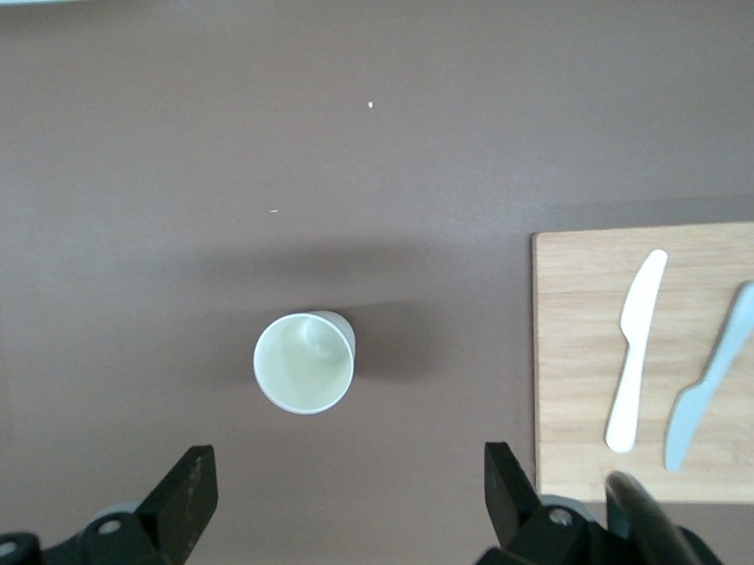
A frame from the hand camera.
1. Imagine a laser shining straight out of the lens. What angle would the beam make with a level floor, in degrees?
82°.
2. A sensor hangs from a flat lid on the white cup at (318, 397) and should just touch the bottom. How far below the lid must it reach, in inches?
3.0 inches.
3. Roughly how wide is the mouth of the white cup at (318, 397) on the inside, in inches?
2.7 inches.
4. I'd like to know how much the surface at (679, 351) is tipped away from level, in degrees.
1°.
